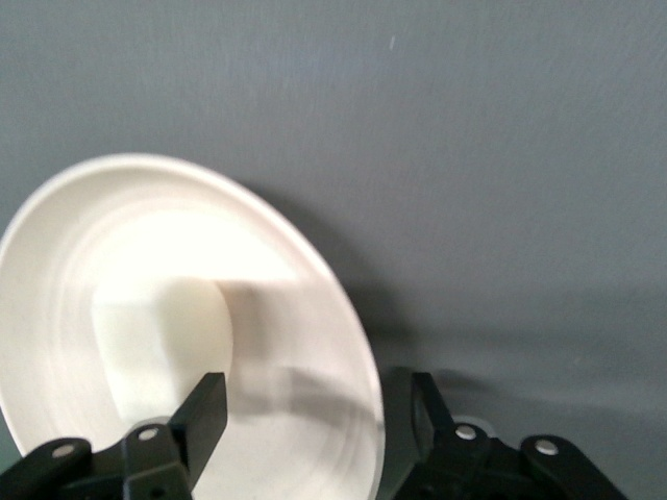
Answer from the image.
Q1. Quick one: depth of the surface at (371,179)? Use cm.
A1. 15.9 cm

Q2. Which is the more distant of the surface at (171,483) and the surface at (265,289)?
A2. the surface at (265,289)

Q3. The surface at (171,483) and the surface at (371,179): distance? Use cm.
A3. 11.8 cm

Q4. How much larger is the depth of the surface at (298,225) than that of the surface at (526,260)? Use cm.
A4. 2.2 cm

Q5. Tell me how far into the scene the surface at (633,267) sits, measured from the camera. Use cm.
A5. 13.9 cm

